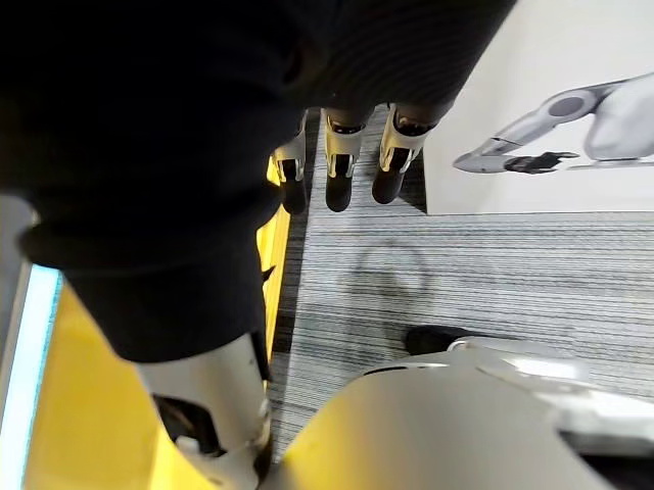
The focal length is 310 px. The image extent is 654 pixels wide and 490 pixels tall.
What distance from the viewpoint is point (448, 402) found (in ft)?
0.265

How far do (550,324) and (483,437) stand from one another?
518 millimetres

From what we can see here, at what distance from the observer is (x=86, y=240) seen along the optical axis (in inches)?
1.90

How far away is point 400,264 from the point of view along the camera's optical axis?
57.6cm

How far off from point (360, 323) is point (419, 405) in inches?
20.30

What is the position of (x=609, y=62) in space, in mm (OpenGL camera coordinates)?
(220, 147, -222)

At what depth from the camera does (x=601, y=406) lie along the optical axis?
0.139m

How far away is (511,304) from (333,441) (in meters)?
0.520

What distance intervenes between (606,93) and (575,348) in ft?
1.209

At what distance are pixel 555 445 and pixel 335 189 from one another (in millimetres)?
137

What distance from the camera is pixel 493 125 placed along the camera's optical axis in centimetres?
30.7

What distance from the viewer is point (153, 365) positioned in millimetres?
63

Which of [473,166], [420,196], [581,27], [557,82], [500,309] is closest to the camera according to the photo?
[581,27]

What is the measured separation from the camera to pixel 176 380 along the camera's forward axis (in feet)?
0.214

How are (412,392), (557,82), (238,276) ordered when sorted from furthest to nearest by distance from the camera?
(557,82)
(412,392)
(238,276)

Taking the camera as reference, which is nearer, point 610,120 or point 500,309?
point 610,120

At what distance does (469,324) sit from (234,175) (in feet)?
1.796

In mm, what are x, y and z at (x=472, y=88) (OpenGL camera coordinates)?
(135, 148, -266)

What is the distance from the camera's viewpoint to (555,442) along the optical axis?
0.078 metres

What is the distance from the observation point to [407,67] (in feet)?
0.208

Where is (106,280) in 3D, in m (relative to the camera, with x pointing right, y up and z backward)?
(-0.036, -0.004, -0.053)

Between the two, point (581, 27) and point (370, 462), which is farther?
point (581, 27)

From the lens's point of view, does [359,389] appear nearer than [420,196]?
Yes
